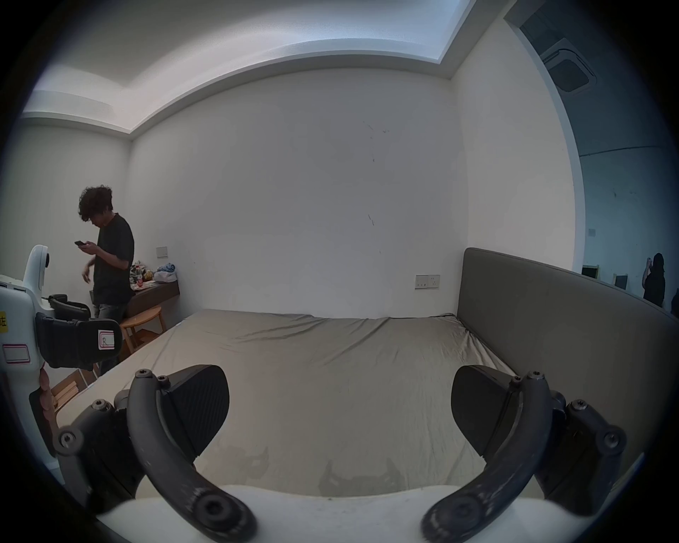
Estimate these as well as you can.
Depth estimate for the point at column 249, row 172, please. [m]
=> 1.193
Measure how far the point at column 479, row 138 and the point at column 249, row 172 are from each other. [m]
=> 1.542
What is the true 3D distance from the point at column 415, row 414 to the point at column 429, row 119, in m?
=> 1.665
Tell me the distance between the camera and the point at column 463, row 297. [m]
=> 1.184
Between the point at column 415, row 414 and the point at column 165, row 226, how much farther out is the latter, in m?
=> 0.746
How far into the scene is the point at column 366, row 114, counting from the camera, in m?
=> 1.070
